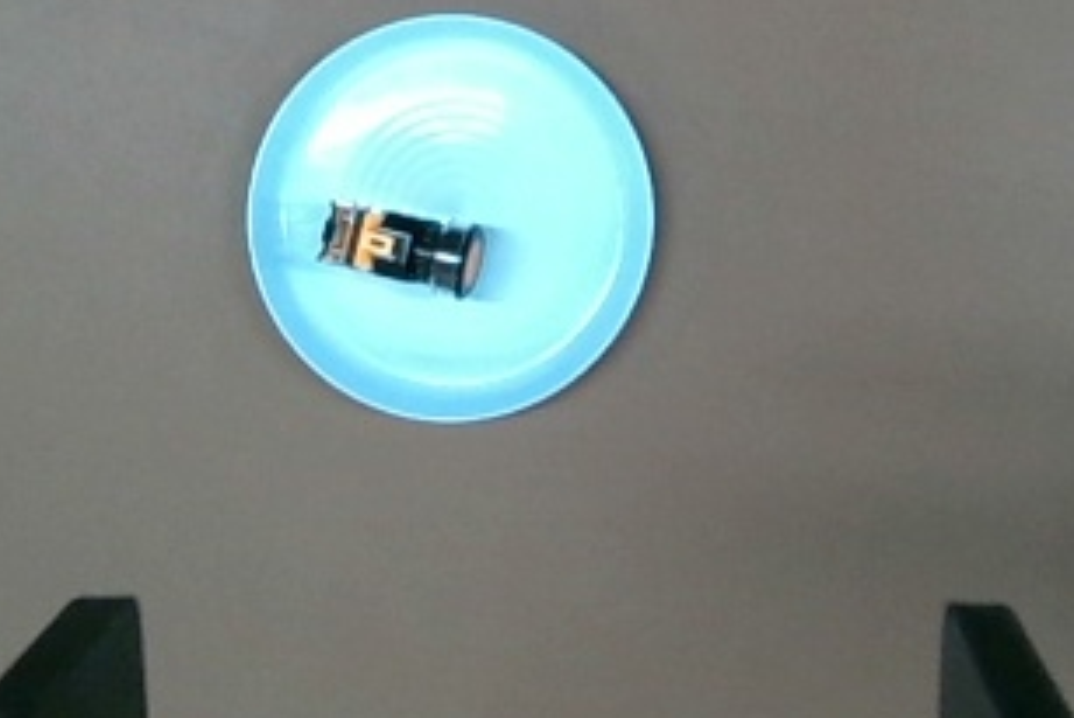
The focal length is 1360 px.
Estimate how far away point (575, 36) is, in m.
0.64
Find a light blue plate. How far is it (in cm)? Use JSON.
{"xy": [442, 117], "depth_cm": 63.2}
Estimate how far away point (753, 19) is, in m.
0.64
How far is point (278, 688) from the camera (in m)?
0.63
